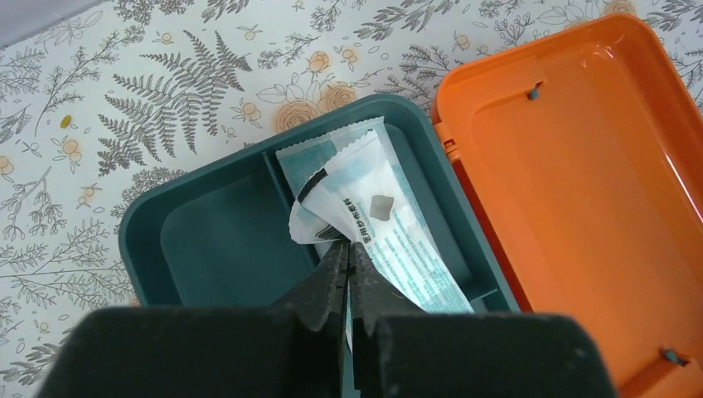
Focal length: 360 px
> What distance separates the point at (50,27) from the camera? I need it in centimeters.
31.2 centimeters
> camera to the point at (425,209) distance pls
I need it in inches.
7.2 inches
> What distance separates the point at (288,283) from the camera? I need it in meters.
0.185 meters
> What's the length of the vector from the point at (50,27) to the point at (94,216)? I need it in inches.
6.9 inches
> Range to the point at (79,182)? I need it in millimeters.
298 millimeters
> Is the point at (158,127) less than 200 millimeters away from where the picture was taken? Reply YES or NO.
NO
